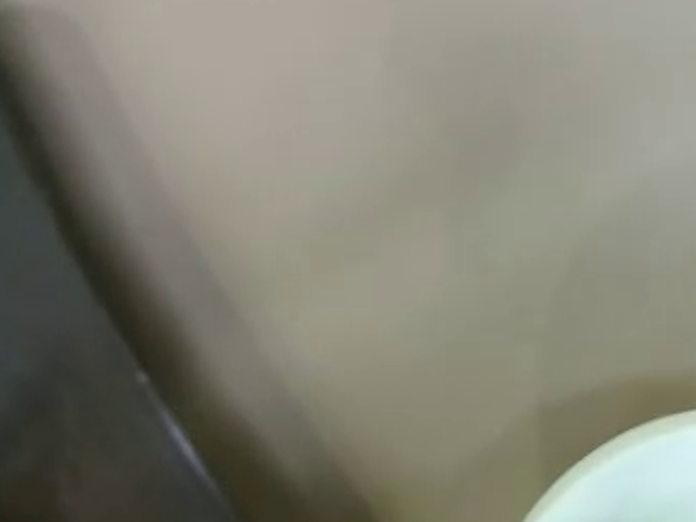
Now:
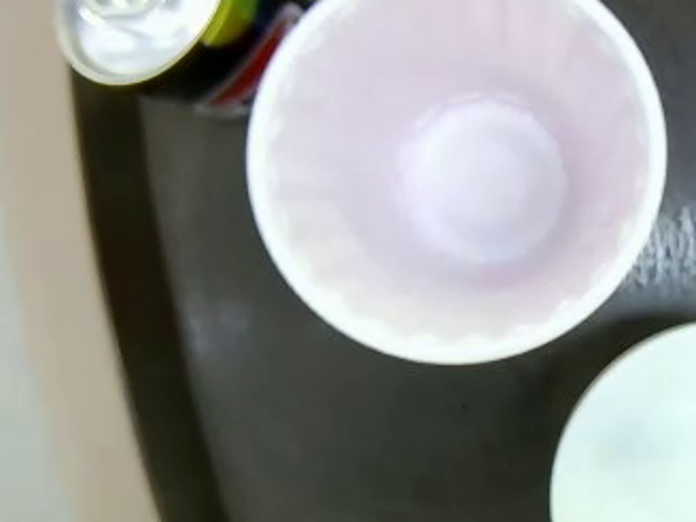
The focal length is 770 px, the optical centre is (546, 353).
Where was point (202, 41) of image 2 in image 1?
out of view
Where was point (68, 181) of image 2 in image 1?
out of view
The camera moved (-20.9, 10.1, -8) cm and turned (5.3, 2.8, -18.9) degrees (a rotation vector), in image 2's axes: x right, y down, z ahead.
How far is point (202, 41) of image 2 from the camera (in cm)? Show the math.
Match in image 1: out of view, so can't triangulate
Estimated depth: about 16.2 cm
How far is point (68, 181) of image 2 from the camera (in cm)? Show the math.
Match in image 1: out of view, so can't triangulate
Estimated depth: about 27.8 cm
